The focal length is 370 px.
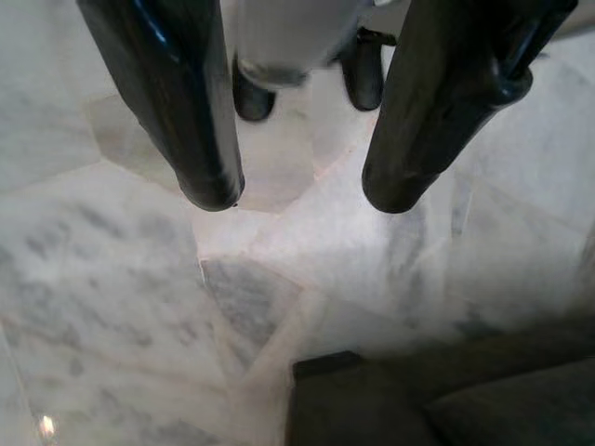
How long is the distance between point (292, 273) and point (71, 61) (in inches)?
18.80

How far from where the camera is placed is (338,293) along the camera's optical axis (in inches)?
26.99

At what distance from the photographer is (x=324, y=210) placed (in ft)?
2.14

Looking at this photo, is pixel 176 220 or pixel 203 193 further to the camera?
pixel 176 220

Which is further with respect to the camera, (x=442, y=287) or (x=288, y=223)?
(x=442, y=287)

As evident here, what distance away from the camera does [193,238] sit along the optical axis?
616 millimetres

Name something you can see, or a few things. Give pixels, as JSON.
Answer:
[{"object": "sofa", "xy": [390, 400]}]

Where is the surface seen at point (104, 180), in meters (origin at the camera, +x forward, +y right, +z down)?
(0.574, -0.306, -0.066)

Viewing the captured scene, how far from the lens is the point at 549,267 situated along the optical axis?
80.4cm

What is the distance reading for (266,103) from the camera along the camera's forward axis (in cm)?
58.8

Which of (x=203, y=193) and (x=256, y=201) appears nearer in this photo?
(x=203, y=193)

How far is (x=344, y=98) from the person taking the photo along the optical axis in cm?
62.2

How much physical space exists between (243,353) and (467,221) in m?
0.50

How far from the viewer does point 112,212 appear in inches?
23.04

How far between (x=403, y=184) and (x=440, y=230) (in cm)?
66.9

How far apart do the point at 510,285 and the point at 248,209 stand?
585 mm

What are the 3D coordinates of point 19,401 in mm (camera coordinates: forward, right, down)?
(607, -464, 297)

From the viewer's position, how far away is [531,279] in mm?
797
